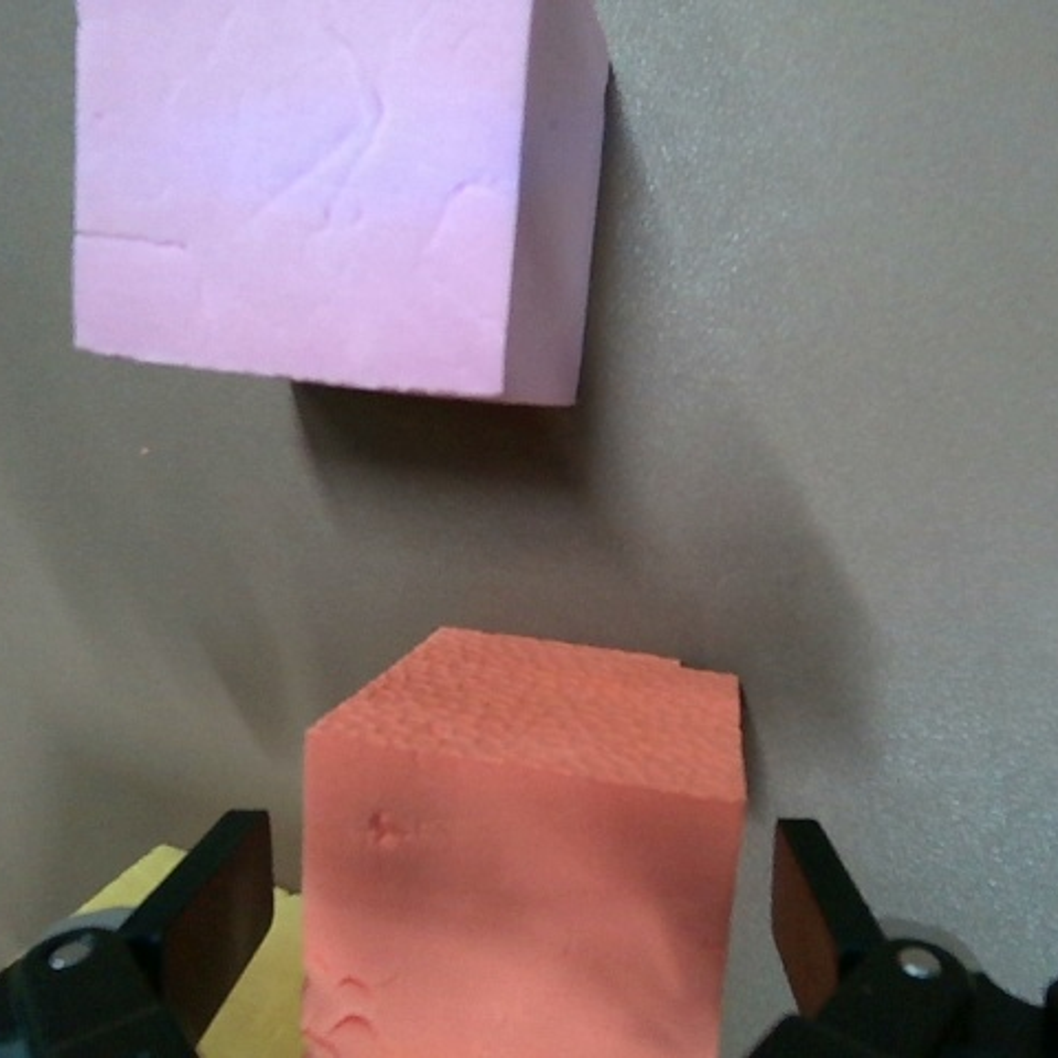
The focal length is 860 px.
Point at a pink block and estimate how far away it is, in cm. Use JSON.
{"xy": [519, 858], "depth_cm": 11.2}
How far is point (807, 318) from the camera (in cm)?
15.4
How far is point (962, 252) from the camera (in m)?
0.149
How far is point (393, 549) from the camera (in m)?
0.173
